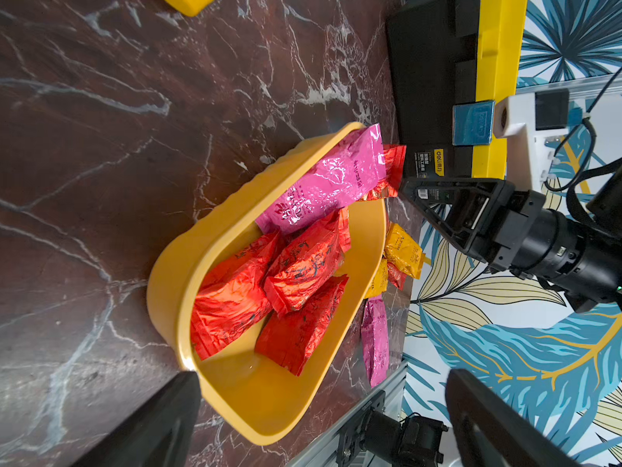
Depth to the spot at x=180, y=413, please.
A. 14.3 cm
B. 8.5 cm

B

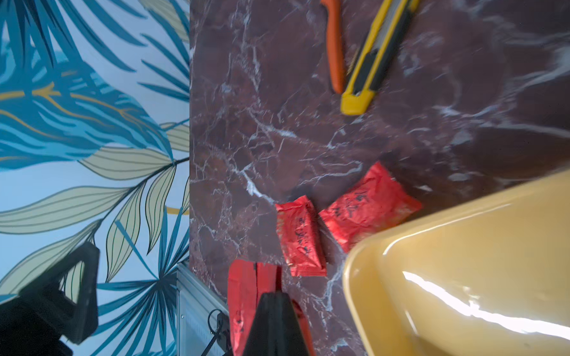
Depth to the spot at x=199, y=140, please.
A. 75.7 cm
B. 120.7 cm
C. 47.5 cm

C

